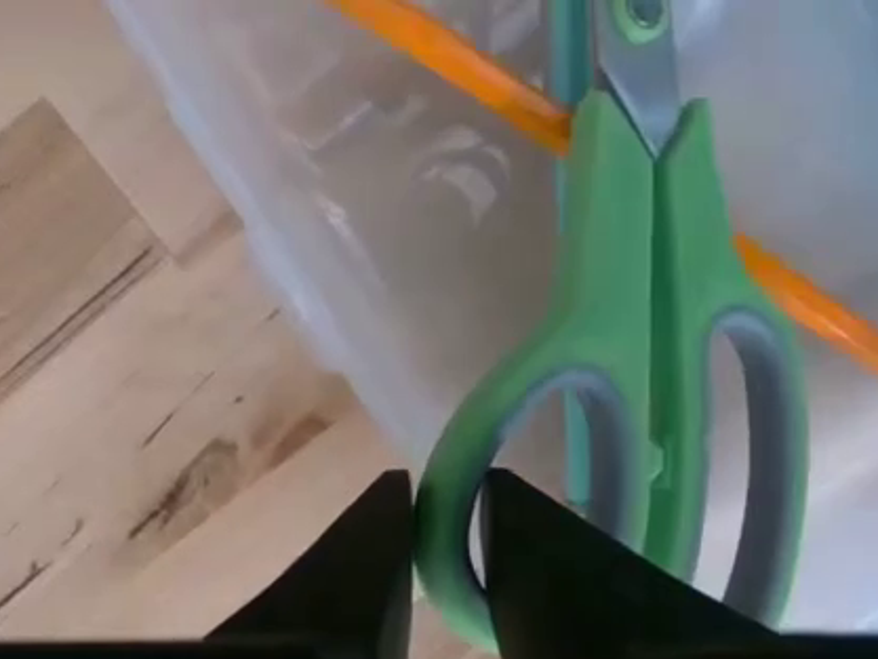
**If x increases rightward in the image, is the image x of the green-handled scissors located at (653, 401) minus the image x of the orange pencil located at (807, 316) negative or positive?**
Negative.

**If this photo were flipped left to right, would the green-handled scissors located at (653, 401) appear to the left or right of the orange pencil located at (807, 316)?**
Right.

